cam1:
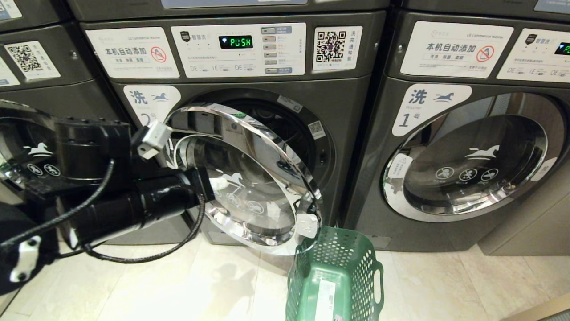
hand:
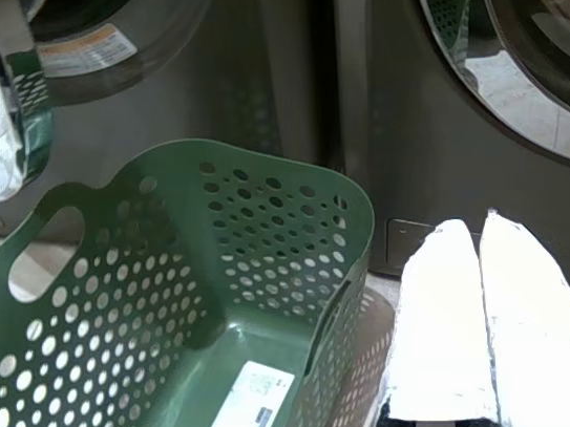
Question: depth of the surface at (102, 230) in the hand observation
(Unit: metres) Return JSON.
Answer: {"estimate_m": 0.763}

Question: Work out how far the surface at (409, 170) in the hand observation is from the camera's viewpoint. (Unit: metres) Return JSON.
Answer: {"estimate_m": 0.821}

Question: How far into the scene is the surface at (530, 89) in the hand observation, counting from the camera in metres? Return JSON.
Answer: {"estimate_m": 0.661}

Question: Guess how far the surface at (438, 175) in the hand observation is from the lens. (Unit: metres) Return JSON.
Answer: {"estimate_m": 0.815}

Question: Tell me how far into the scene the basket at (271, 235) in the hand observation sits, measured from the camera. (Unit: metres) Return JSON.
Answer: {"estimate_m": 0.867}

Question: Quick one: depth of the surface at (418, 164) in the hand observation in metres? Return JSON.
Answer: {"estimate_m": 0.811}

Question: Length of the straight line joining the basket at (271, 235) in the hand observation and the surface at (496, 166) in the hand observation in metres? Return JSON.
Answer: {"estimate_m": 0.288}

